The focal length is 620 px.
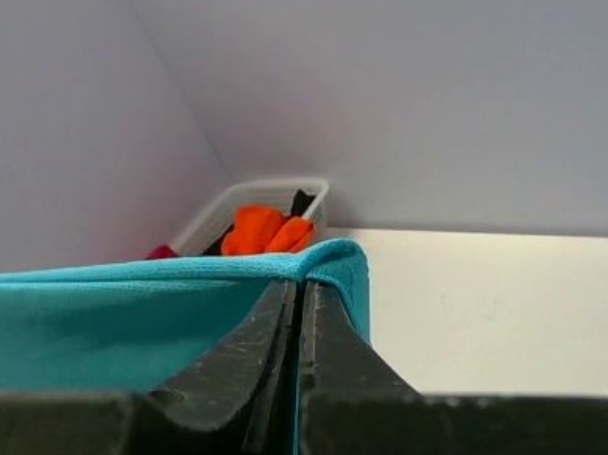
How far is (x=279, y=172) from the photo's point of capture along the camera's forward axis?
1.181m

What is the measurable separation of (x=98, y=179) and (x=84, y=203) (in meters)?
0.047

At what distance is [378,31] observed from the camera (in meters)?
0.843

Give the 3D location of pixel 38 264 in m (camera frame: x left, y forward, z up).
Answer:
(0.412, 0.965, -0.057)

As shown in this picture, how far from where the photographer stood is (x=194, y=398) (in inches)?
2.95

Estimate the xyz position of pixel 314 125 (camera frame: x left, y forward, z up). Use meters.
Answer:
(-0.018, 1.040, 0.174)

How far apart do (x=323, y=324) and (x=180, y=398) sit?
3.5 cm

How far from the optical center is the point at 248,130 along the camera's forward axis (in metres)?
1.141

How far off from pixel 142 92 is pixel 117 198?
19.8 centimetres

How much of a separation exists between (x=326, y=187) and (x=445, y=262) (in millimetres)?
257

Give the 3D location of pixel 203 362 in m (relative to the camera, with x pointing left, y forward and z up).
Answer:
(0.015, 0.090, -0.020)

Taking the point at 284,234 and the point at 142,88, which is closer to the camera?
the point at 284,234

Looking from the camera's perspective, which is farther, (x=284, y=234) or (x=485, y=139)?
(x=284, y=234)

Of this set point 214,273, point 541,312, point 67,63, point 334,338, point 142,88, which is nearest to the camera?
point 334,338

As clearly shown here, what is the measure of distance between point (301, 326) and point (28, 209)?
940 millimetres

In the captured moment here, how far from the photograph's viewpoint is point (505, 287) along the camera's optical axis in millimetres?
881

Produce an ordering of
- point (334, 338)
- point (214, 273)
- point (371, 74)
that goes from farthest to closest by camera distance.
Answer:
point (371, 74), point (214, 273), point (334, 338)

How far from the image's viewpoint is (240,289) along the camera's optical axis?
0.162 m

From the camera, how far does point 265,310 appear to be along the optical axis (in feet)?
0.371

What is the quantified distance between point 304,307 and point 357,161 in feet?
3.092

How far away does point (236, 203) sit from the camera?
1241 millimetres

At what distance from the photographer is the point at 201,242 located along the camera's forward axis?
1.183 m

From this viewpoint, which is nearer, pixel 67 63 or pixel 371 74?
pixel 371 74
